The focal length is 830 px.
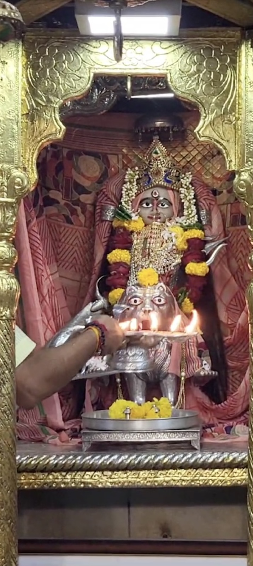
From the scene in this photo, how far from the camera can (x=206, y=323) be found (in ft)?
11.5

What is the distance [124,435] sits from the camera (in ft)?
9.45

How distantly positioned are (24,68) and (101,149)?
1.27 metres

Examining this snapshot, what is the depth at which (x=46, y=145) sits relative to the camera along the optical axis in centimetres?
234

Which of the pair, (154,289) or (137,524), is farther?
(154,289)

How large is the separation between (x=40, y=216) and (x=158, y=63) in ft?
4.21

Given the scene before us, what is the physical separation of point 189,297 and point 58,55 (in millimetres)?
1456

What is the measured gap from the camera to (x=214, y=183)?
3562 millimetres

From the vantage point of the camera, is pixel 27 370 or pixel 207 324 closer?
pixel 27 370

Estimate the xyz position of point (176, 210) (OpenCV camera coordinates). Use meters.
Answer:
(0.21, -0.31, 3.57)

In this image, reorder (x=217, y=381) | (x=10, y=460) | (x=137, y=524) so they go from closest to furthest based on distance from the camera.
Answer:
(x=10, y=460), (x=137, y=524), (x=217, y=381)

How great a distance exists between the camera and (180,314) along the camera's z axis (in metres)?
3.45

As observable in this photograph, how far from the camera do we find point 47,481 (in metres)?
2.78

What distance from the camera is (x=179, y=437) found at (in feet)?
9.45

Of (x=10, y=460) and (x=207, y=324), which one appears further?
(x=207, y=324)

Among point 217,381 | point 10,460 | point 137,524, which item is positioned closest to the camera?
point 10,460

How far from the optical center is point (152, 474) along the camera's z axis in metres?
2.78

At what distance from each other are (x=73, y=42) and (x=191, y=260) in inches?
53.6

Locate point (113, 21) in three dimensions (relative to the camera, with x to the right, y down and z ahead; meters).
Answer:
(-0.03, -0.69, 2.17)

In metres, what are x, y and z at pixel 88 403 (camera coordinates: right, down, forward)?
(-0.15, 0.49, 3.38)

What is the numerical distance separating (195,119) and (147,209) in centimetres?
43

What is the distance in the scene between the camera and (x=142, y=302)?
11.2 ft

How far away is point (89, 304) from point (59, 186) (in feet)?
1.84
